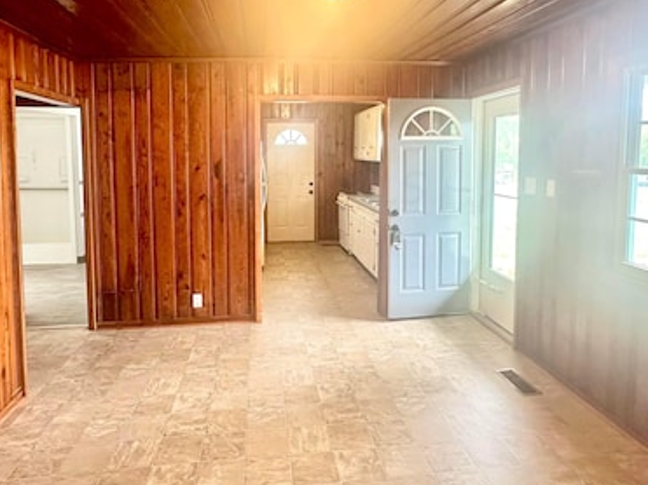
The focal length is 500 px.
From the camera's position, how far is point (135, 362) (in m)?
3.82

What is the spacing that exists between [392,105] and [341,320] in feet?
6.62

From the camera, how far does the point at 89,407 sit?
319 cm

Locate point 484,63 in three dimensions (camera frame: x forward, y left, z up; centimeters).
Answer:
(416, -138, 155)

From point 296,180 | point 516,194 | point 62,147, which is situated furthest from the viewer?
point 296,180

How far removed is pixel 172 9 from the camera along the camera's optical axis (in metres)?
2.75

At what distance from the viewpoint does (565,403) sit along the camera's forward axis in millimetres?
3225

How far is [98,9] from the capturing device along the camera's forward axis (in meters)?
2.69

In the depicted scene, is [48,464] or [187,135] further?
[187,135]

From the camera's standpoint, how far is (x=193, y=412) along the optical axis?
3112mm

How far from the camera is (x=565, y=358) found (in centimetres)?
345

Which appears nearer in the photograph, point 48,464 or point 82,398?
point 48,464

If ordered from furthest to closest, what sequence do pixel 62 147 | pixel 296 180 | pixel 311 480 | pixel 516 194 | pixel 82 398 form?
pixel 296 180 > pixel 62 147 > pixel 516 194 > pixel 82 398 > pixel 311 480

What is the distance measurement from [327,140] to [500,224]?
445 cm

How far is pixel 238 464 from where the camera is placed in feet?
8.59

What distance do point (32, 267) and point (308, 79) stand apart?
496 cm

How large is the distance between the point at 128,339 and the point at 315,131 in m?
5.08

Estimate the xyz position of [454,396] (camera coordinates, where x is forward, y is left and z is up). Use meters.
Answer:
(3.30, -0.82, -0.95)

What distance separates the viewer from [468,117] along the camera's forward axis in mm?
4468

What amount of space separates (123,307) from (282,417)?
217 cm

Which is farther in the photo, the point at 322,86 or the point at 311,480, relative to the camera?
the point at 322,86

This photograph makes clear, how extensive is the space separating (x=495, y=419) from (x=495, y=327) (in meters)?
1.54

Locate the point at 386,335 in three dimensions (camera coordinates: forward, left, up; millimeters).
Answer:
(4347, -526, -763)
